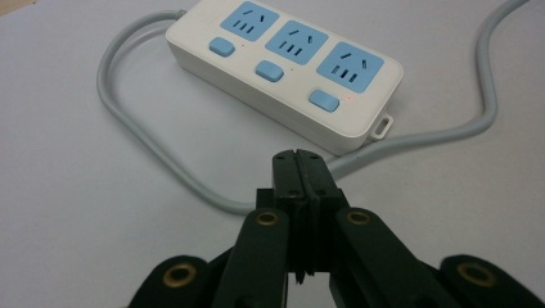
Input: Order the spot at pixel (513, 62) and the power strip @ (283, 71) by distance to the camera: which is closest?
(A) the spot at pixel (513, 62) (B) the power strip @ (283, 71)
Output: B
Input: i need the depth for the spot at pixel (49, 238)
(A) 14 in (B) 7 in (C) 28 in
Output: B
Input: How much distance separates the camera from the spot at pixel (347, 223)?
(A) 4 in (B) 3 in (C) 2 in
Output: B
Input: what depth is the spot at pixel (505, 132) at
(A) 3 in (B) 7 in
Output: B
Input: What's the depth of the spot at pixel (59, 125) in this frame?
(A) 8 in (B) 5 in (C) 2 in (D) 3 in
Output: A
